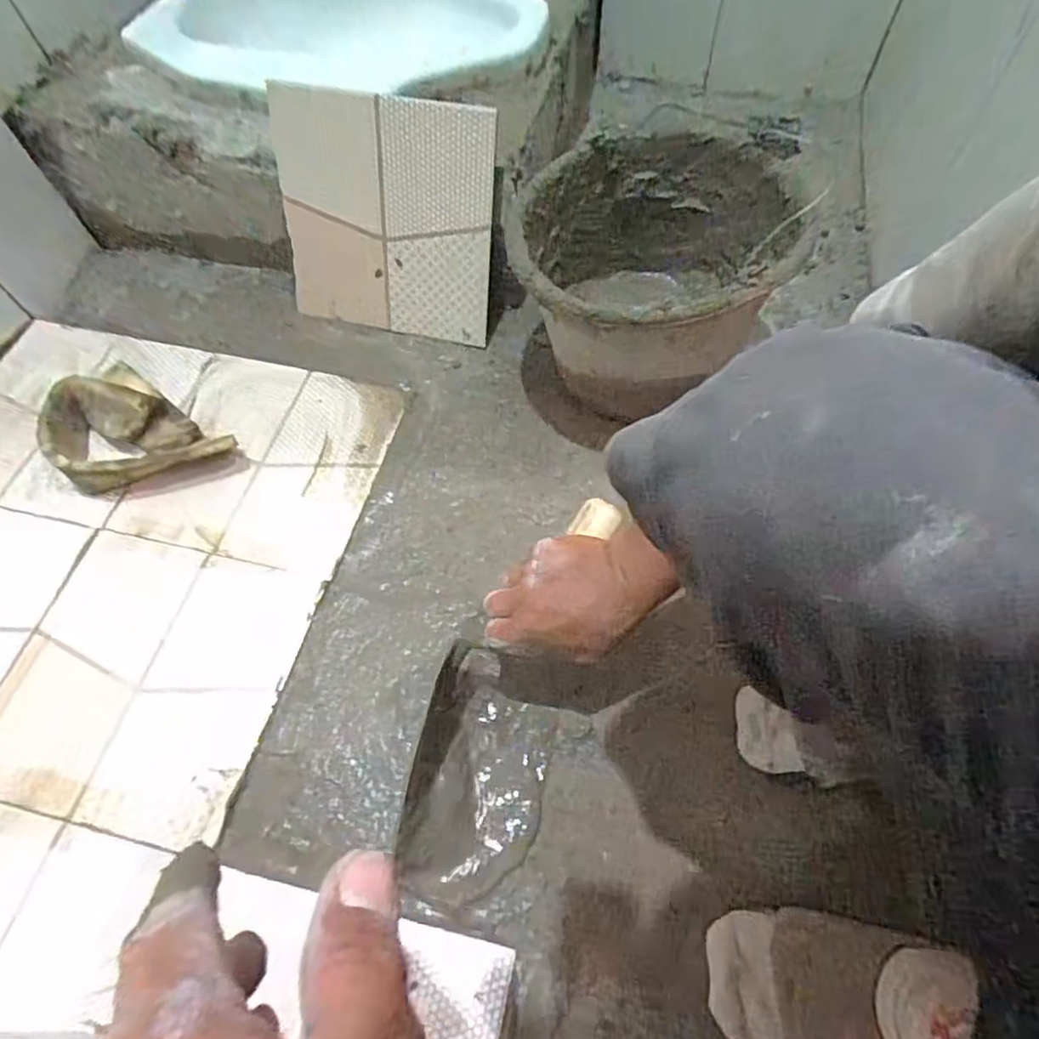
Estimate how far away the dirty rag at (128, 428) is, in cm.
66.0
